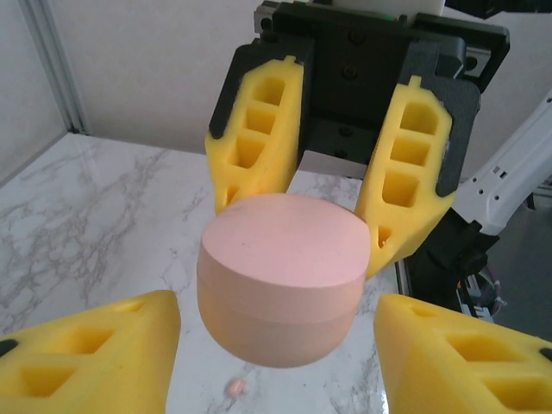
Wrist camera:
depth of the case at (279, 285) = 0.06m
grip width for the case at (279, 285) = 0.04m
